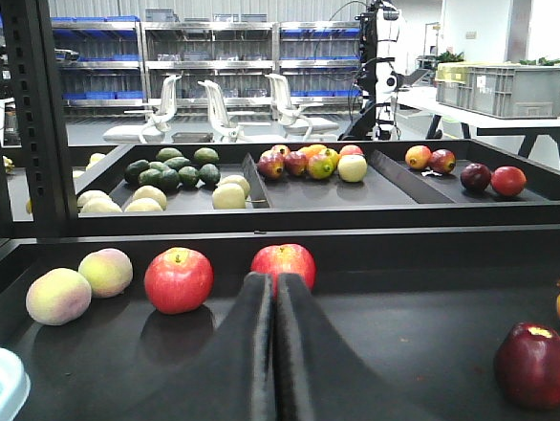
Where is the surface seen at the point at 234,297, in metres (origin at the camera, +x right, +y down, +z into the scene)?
(-0.072, 0.136, 0.748)

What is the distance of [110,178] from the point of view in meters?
1.265

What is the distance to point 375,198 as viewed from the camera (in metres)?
1.218

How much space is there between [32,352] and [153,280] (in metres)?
0.169

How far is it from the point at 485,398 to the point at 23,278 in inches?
26.26

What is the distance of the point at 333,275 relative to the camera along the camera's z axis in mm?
816

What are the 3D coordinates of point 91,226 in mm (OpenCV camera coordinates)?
(-351, 29, 879)

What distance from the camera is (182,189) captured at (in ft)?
4.208

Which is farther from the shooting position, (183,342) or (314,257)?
(314,257)

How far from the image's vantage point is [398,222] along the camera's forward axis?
0.926 metres

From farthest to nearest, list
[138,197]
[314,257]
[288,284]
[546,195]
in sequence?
[546,195] → [138,197] → [314,257] → [288,284]

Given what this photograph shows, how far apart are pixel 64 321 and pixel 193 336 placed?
18.1 cm

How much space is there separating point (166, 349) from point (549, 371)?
1.430 ft

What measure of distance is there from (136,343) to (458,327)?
1.426ft

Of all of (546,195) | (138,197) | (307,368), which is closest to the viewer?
(307,368)

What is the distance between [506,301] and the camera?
73.1cm

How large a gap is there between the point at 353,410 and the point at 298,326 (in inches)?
1.06

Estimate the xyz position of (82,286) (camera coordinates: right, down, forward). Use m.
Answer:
(-0.276, 0.106, 0.668)

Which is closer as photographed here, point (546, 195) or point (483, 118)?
point (546, 195)

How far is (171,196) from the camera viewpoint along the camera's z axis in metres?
1.229

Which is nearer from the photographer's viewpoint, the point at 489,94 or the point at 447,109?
the point at 489,94

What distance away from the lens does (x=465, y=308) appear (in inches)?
28.05

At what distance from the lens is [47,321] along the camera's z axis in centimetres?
64.4
